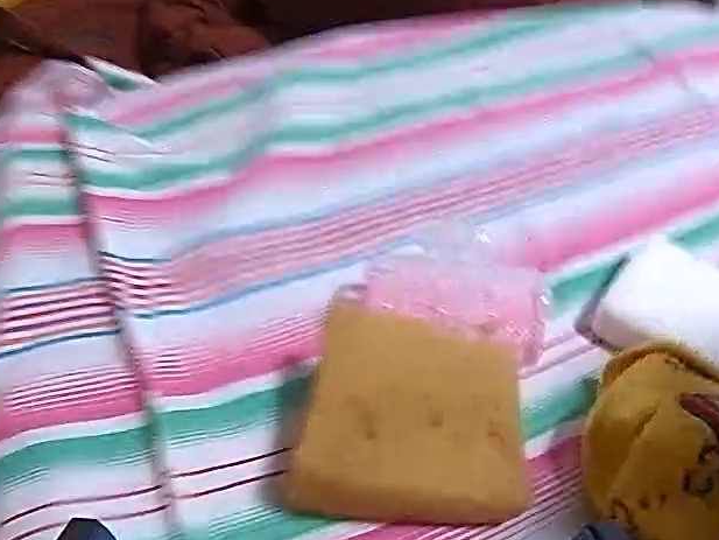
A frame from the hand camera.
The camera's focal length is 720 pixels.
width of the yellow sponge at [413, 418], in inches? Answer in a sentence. Edge to edge, the yellow sponge at [413, 418] spans 2.6 inches.
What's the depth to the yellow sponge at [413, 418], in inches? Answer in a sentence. The yellow sponge at [413, 418] lies at roughly 8.2 inches from the camera.
